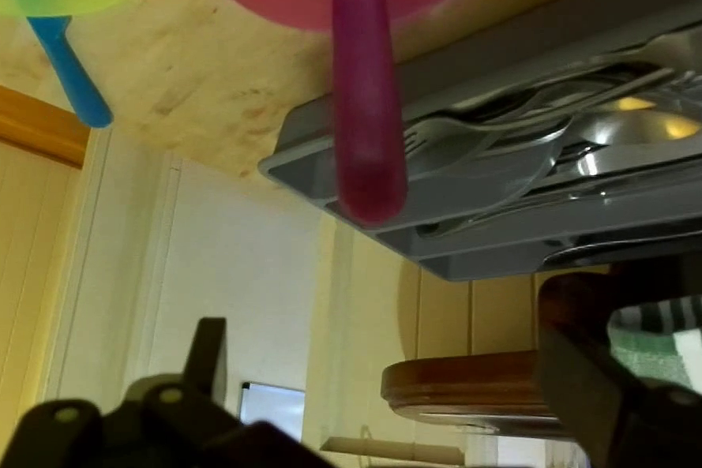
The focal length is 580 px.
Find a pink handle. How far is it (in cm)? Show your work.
Pixel: (366, 95)
Endpoints: (335, 108), (398, 104)
Size in the image = sqrt((398 - 335)^2 + (108 - 104)^2) = 63 px
Real size: about 1.9 cm
Distance from the camera = focal length * real size / size in the image = 580 * 1.9 / 63 = 17.5 cm
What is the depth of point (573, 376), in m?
0.141
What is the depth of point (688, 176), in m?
0.345
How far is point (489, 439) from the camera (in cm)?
63.5
